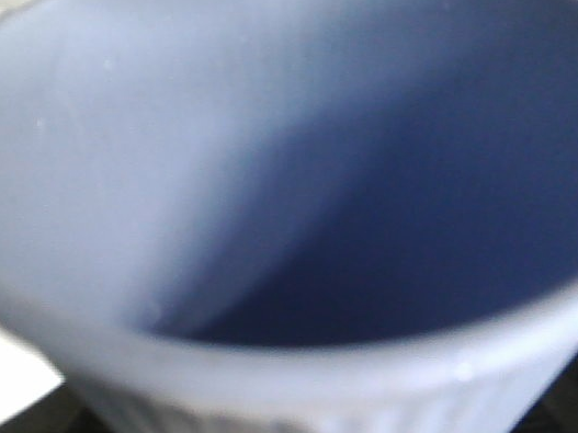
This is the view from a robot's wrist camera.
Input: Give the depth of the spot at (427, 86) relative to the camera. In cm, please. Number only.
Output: 11.2
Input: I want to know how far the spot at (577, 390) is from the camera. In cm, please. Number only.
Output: 8.0
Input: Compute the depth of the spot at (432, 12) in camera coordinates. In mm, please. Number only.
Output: 103
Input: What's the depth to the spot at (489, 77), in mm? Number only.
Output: 102
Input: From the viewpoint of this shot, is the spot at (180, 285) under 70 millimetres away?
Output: No
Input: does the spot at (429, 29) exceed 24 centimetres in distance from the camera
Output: No
